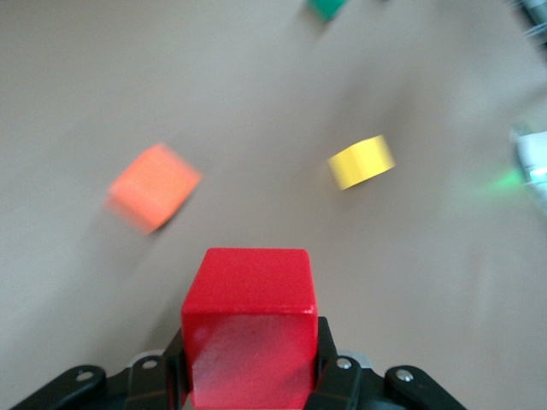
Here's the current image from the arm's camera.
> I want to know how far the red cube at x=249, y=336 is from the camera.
It's about 11.3 centimetres away.
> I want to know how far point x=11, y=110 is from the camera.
It's about 27.2 centimetres away.
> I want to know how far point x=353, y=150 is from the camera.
It's about 42.8 centimetres away.
